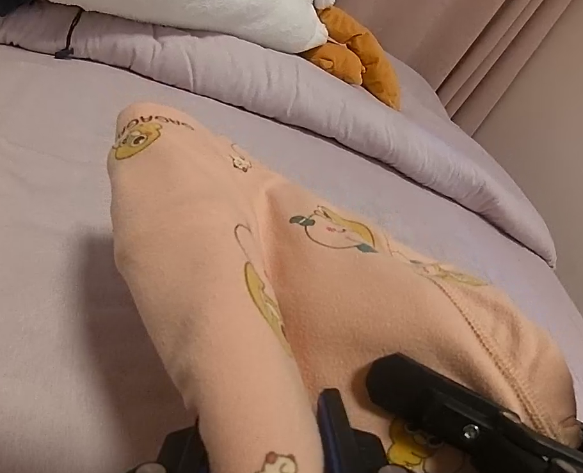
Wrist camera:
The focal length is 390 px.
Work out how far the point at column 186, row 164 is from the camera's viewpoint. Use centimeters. Roughly 13 cm.
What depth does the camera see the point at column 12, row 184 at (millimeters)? Roughly 221 mm.
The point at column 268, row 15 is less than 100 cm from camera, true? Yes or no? Yes.
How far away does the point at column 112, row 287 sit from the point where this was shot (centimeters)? Roughly 20 cm.
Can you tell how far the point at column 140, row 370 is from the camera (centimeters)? Roughly 18 cm.
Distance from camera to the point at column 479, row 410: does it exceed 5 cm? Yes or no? Yes.
